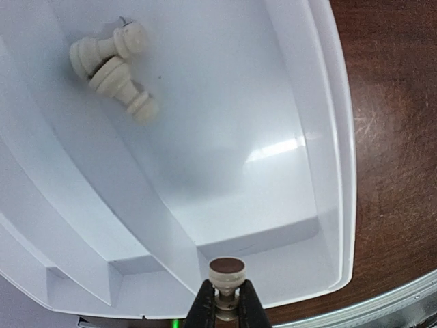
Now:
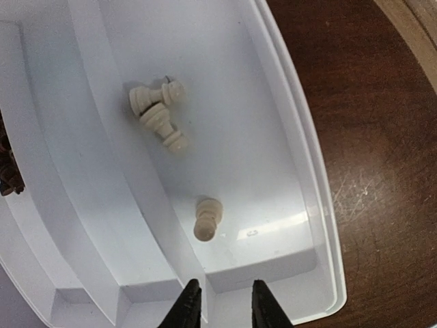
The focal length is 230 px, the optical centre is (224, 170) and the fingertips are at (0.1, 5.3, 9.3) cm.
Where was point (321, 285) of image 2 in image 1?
[323, 257]
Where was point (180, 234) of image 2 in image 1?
[164, 214]
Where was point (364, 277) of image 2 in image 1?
[364, 239]
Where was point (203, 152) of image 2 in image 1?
[181, 115]
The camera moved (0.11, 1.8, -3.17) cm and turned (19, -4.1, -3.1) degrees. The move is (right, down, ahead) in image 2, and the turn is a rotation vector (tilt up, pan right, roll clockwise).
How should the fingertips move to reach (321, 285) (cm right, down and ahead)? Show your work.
In image 1: (323, 257)
Lens distortion: large, but it mostly cancels out here
With the camera's turn undone = (323, 257) rotated by (-19, 4.1, 3.1) degrees = (360, 375)
Parallax in y = 375 - 285 = 90 px
Pixels from centre = 375 - 170 = 205 px
Depth = (focal length * move down - pixels from centre * move ahead) / parallax = (230 * 1.8 - 205 * (-3.17)) / 90 = (414 - (-649.85)) / 90 = 1063.85 / 90 = 11.8 cm
Right of the camera: about 5.8 cm
Down from the camera: about 6.9 cm
From the fingertips = (right, down, depth) - fingertips = (5.8, 6.9, 11.8) - (0.1, 5.3, 9.3) = (5.7, 1.6, 2.5) cm
Between the fingers? no
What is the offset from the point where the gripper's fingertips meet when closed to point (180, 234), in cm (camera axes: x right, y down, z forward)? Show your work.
In image 1: (164, 214)
Lens distortion: small
With the camera's turn undone = (164, 214) rotated by (-19, 4.1, 3.1) degrees = (170, 297)
Parallax in y = 297 - 234 = 63 px
Pixels from centre = 297 - 170 = 127 px
Depth = (focal length * move down - pixels from centre * move ahead) / parallax = (230 * 1.8 - 127 * (-3.17)) / 63 = (414 - (-402.59)) / 63 = 816.59 / 63 = 13.0 cm
Right of the camera = (x - centre x) * depth / focal length = (180 - 224) * 13.0 / 230 = -2.5 cm
Down from the camera = (y - centre y) * depth / focal length = (234 - 170) * 13.0 / 230 = 3.6 cm
From the fingertips = (right, down, depth) - fingertips = (-2.5, 3.6, 13.0) - (0.1, 5.3, 9.3) = (-2.6, -1.7, 3.7) cm
Between the fingers? no
